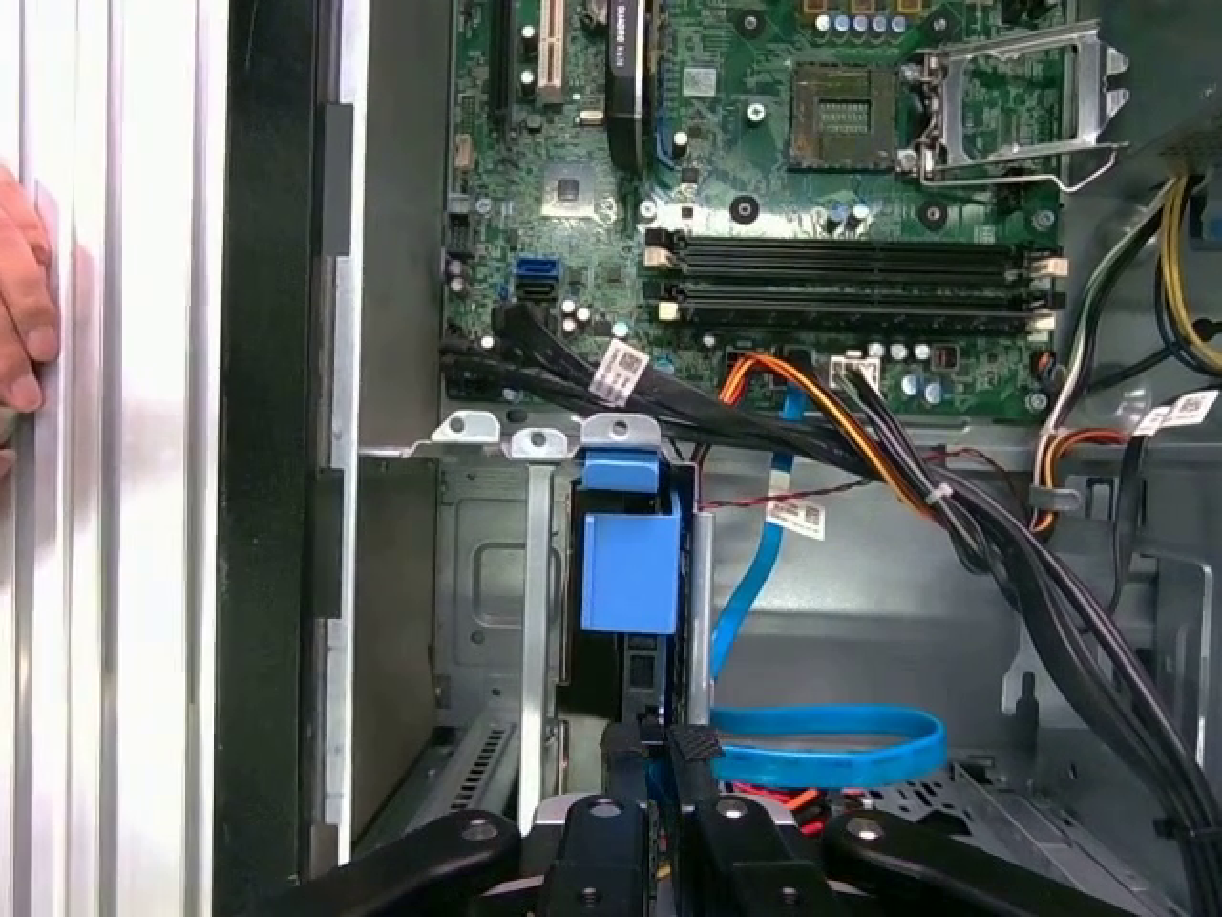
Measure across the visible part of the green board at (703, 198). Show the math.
Physical span ≈ 24.3 cm
Endpoints: (452, 188), (1059, 213)
Apparent span = sqrt((1059 - 452)^2 + (213 - 188)^2) = 608 px
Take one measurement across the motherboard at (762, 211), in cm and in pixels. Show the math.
Physical span ≈ 24.5 cm
Endpoints: (447, 211), (1058, 211)
Apparent span = 1058 - 447 = 611 px
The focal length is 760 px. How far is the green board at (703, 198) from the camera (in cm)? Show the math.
Distance from the camera = focal length * physical span / apparent span = 760 * 24.3 / 608 = 30.4 cm
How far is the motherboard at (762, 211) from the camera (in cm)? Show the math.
Distance from the camera = focal length * physical span / apparent span = 760 * 24.5 / 611 = 30.5 cm
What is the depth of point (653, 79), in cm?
25.1
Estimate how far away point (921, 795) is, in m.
0.297
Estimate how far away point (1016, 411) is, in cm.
30.2
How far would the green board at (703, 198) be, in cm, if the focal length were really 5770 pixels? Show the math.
Distance from the camera = focal length * physical span / apparent span = 5770 * 24.3 / 608 = 230.6 cm
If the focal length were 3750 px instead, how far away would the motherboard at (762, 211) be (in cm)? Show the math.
Distance from the camera = focal length * physical span / apparent span = 3750 * 24.5 / 611 = 150.4 cm
